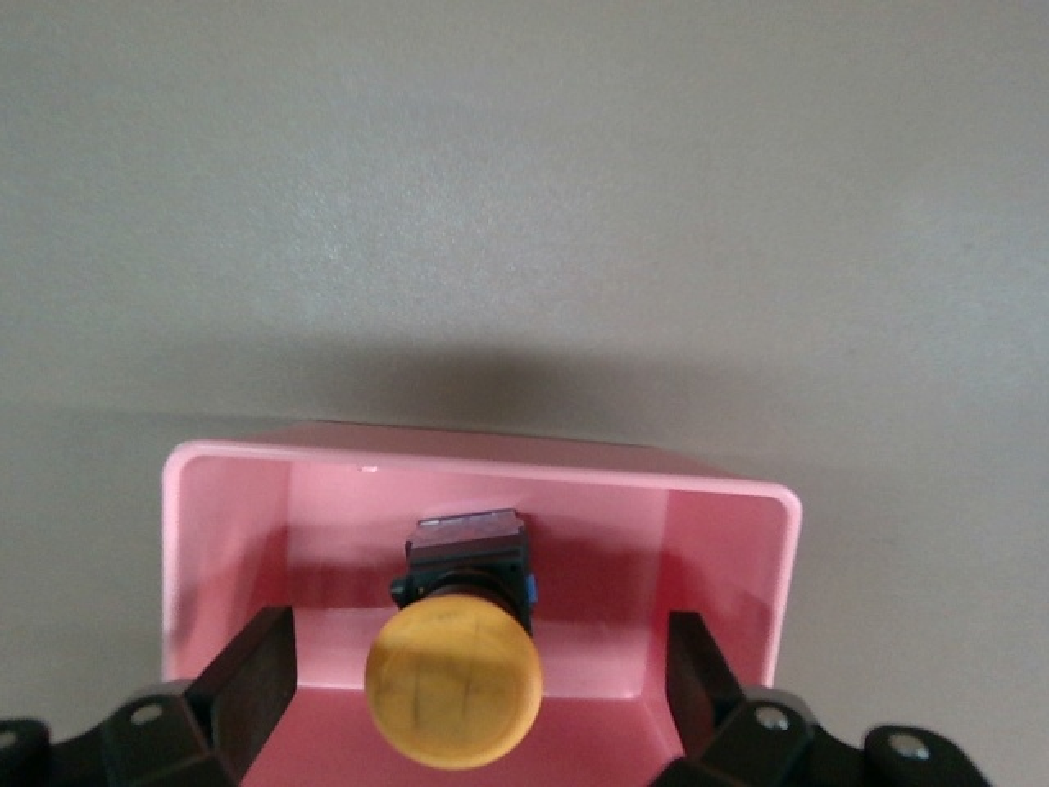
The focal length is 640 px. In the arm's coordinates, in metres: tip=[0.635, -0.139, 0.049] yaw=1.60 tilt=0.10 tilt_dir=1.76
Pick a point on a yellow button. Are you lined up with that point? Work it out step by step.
Yellow button: at (453, 673)
Where the gripper would land: (486, 627)
Gap right in the image ≈ -0.008 m
Gap up in the image ≈ 0.005 m (measured parallel to the ground, though from here the point appears below the landing spot)
Image right, in the arm's axes = (cos(yaw), sin(yaw)) = (cos(1.60), sin(1.60)) = (-0.029, 1.000)
Image up, in the arm's axes = (-sin(yaw), cos(yaw)) = (-1.000, -0.029)
Move = gap right × image right + gap up × image up = -0.008 × (-0.029, 1.000) + 0.005 × (-1.000, -0.029) = (-0.005, -0.008) m
Target = tip + move = (0.635, -0.139) + (-0.005, -0.008) = (0.630, -0.147) m
Distance to move = √((-0.005)² + (-0.008)²) = 0.009 m
Lined up (within 0.02 m)? 0.009 < 0.02, so yes
